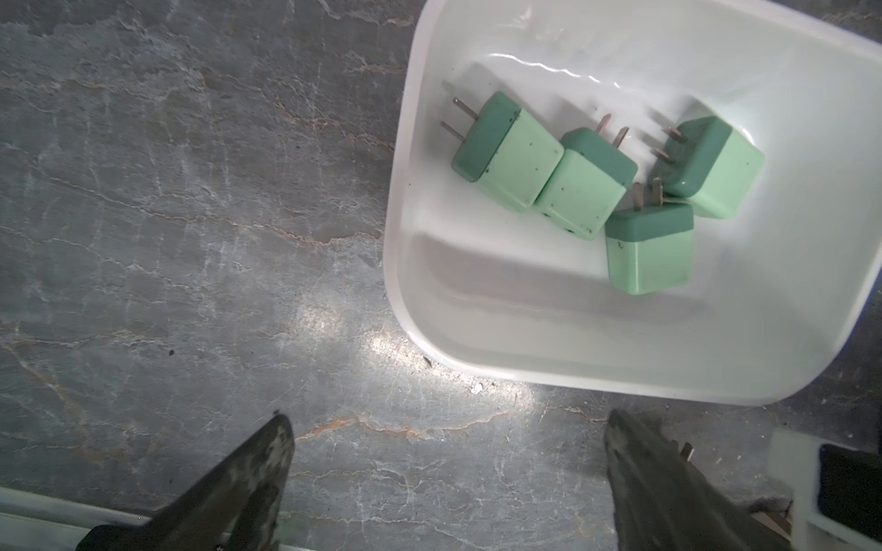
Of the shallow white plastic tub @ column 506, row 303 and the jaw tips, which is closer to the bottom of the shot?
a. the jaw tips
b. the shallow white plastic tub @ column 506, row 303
a.
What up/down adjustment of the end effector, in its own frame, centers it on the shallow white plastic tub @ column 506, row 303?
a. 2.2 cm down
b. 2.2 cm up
a.
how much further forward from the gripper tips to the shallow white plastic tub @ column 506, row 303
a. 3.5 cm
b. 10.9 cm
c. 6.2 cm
b.
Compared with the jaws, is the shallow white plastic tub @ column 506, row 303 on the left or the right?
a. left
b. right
b.
